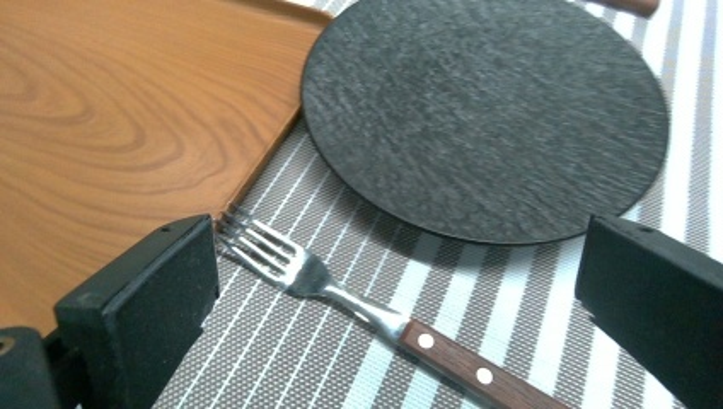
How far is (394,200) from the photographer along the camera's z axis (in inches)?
7.23

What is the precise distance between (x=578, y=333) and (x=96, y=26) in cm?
37.6

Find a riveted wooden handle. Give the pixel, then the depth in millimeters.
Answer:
(452,357), 157 millimeters

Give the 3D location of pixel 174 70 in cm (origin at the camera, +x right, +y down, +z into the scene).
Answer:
(-12.9, -9.2, 25.5)

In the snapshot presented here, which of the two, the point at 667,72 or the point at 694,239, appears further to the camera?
the point at 667,72

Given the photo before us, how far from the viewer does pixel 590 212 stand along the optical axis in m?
0.183

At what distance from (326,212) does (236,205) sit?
4.9 cm

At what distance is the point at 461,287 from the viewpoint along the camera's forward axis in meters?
0.182

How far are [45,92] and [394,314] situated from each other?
0.269m

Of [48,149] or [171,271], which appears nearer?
[171,271]

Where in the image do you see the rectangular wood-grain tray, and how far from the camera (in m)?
[111, 109], 0.238 m

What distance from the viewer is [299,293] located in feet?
0.591

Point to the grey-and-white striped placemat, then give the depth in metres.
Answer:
(544, 299), 0.180 metres

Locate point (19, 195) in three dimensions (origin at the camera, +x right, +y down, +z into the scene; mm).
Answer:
(-193, -5, 208)

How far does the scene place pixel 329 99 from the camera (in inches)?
8.52

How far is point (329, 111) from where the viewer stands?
0.696 feet

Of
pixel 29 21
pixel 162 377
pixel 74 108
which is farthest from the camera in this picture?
pixel 29 21

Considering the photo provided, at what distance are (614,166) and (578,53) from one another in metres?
0.086

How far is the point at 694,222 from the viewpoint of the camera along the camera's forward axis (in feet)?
0.662

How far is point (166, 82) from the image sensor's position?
24.9 centimetres
